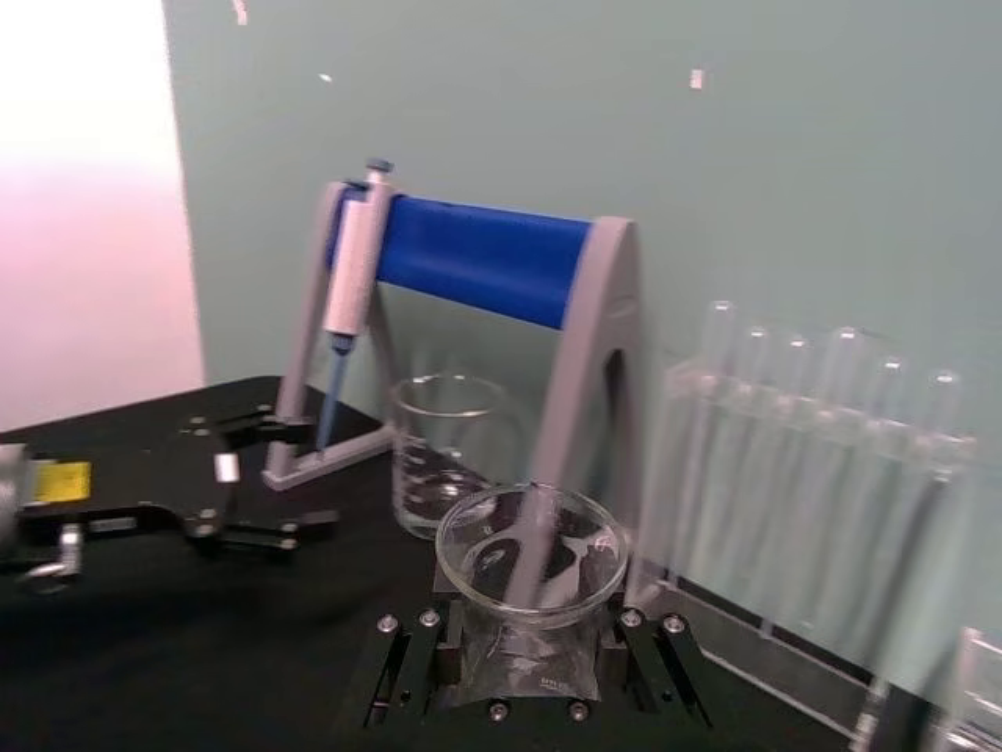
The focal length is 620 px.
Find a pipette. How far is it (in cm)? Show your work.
Pixel: (364, 218)
Endpoints: (328, 301), (366, 309)
Apparent size = √((366 − 328)² + (309 − 301)²) = 39 px
Actual size ≈ 3.0 cm
Depth = focal length × actual size / apparent size = 620 × 3.0 / 39 = 47.7 cm
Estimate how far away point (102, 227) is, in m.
0.882
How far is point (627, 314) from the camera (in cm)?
38.5
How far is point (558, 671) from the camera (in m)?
0.140
